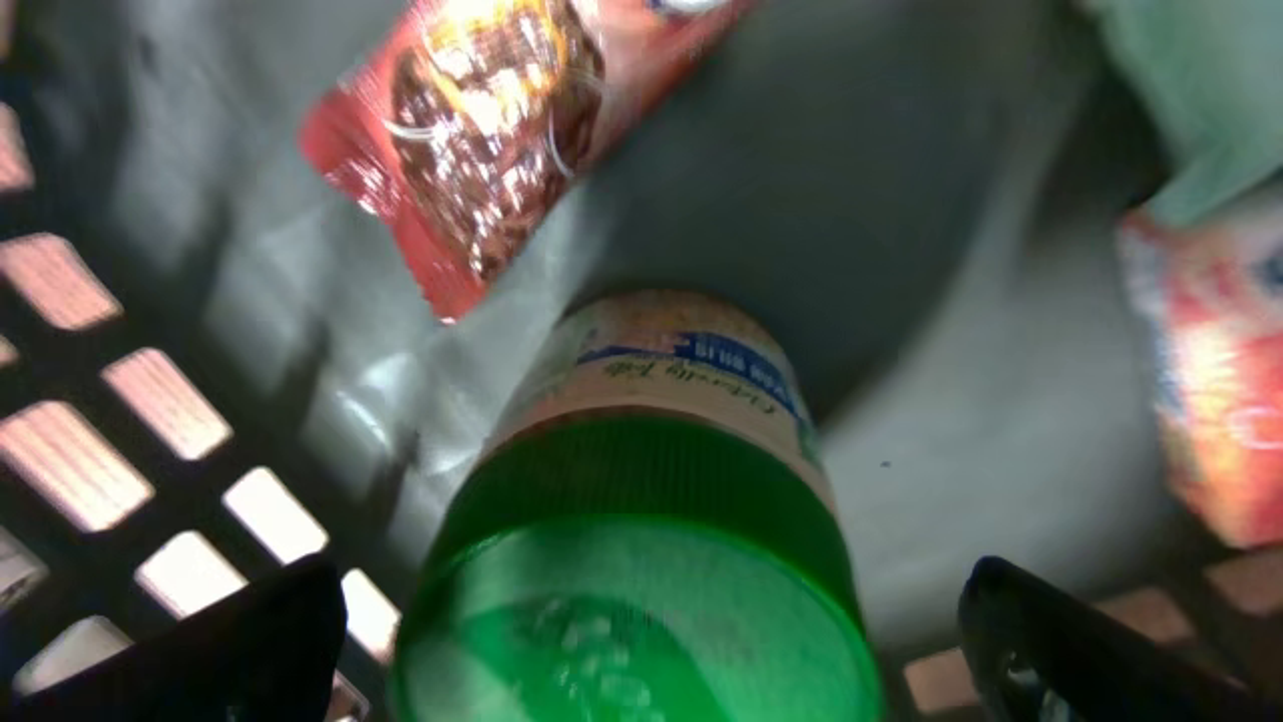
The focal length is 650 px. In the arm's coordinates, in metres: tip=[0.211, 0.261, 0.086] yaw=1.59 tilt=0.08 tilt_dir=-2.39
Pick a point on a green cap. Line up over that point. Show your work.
Green cap: at (642, 590)
Where the gripper would land: (640, 592)
Error right in the picture ≈ 0.001 m
Error up in the picture ≈ 0.014 m
Picture right, in the arm's axes = (cos(yaw), sin(yaw)) = (cos(1.59), sin(1.59)) = (-0.019, 1.000)
Picture up, in the arm's axes = (-sin(yaw), cos(yaw)) = (-1.000, -0.019)
Move = error right · picture right + error up · picture up = 0.001 · (-0.019, 1.000) + 0.014 · (-1.000, -0.019) = (-0.014, 0.001) m
New position = tip + move = (0.211, 0.261) + (-0.014, 0.001) = (0.197, 0.262) m
Distance to move = √((-0.014)² + 0.001²) = 0.014 m
Lined up before moving (within 0.02 m)? 0.014 < 0.02, so yes
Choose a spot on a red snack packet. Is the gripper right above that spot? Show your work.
Red snack packet: at (492, 121)
Where the gripper would land: (640, 592)
Error right in the picture ≈ -0.032 m
Error up in the picture ≈ 0.062 m
Picture right, in the arm's axes = (cos(yaw), sin(yaw)) = (cos(1.59), sin(1.59)) = (-0.019, 1.000)
Picture up, in the arm's axes = (-sin(yaw), cos(yaw)) = (-1.000, -0.019)
Move = error right · picture right + error up · picture up = -0.032 · (-0.019, 1.000) + 0.062 · (-1.000, -0.019) = (-0.061, -0.033) m
New position = tip + move = (0.211, 0.261) + (-0.061, -0.033) = (0.150, 0.228) m
Distance to move = √((-0.061)² + (-0.033)²) = 0.069 m
Lined up (within 0.02 m)? 0.069 ≥ 0.02, so no
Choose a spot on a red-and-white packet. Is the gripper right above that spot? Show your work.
Red-and-white packet: at (1213, 382)
Where the gripper would land: (640, 592)
Error right in the picture ≈ 0.108 m
Error up in the picture ≈ 0.016 m
Picture right, in the arm's axes = (cos(yaw), sin(yaw)) = (cos(1.59), sin(1.59)) = (-0.019, 1.000)
Picture up, in the arm's axes = (-sin(yaw), cos(yaw)) = (-1.000, -0.019)
Move = error right · picture right + error up · picture up = 0.108 · (-0.019, 1.000) + 0.016 · (-1.000, -0.019) = (-0.018, 0.108) m
New position = tip + move = (0.211, 0.261) + (-0.018, 0.108) = (0.193, 0.369) m
Distance to move = √((-0.018)² + 0.108²) = 0.109 m
Lined up (within 0.02 m)? 0.109 ≥ 0.02, so no
